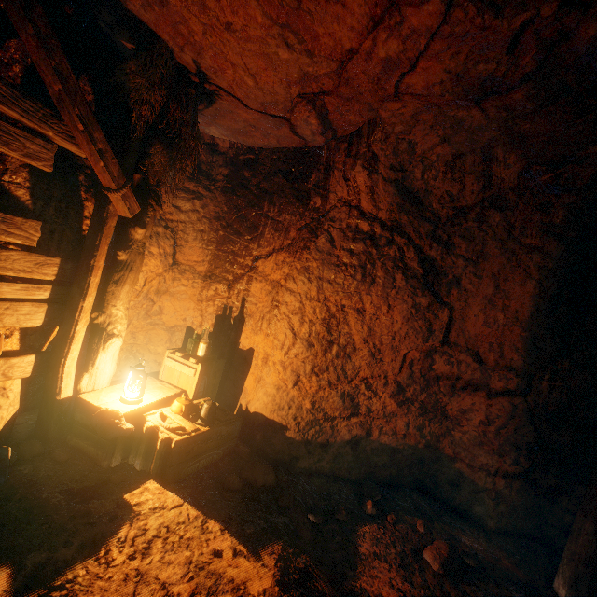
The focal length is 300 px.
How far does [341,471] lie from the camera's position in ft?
13.8

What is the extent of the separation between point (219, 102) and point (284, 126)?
2.97 ft

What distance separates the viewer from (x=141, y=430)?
3406mm

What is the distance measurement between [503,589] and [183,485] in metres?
3.48

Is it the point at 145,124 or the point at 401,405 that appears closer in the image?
the point at 145,124

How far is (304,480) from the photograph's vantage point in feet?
13.0

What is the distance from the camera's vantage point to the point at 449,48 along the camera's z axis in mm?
2244

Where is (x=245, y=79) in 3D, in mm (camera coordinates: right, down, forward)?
(-584, -2423, 3307)

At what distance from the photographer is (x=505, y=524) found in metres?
3.94

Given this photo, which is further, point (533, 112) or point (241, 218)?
point (241, 218)

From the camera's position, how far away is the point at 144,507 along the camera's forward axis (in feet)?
8.93

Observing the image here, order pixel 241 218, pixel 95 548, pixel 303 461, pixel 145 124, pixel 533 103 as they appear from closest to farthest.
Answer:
pixel 95 548 → pixel 533 103 → pixel 145 124 → pixel 303 461 → pixel 241 218

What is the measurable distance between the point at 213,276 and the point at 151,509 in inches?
130

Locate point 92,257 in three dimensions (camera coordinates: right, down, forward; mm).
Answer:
(-2182, -430, 3166)

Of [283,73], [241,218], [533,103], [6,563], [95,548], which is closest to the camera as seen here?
[6,563]

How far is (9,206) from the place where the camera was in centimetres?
279

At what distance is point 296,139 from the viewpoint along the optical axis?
14.6 ft

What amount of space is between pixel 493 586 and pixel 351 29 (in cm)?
539

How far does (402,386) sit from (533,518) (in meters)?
2.30

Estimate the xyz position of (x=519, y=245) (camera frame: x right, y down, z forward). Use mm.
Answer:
(2591, -619, 3506)

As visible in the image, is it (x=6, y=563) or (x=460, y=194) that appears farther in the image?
(x=460, y=194)

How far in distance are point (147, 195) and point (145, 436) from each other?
9.04ft

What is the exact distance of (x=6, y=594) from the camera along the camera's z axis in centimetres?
180
